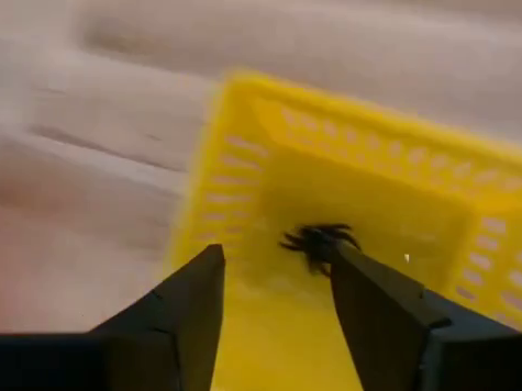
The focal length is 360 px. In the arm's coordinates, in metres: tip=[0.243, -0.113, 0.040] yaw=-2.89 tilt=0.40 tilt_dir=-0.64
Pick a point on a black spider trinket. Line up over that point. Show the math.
Black spider trinket: pixel (317, 241)
Spot straight below the gripper: (302, 233)
Error right in the image ≈ 0.007 m
Error up in the image ≈ -0.004 m
Image right, in the arm's axes = (cos(yaw), sin(yaw)) = (cos(-2.89), sin(-2.89)) = (-0.969, -0.249)
Image up, in the arm's axes = (-sin(yaw), cos(yaw)) = (0.249, -0.969)
Move = error right × image right + error up × image up = 0.007 × (-0.969, -0.249) + (-0.004) × (0.249, -0.969) = (-0.008, 0.002) m
Target = tip + move = (0.243, -0.113) + (-0.008, 0.002) = (0.235, -0.111) m
Distance to move = √((-0.008)² + 0.002²) = 0.008 m
Lined up to begin with (within 0.02 m)? 0.008 < 0.02, so yes
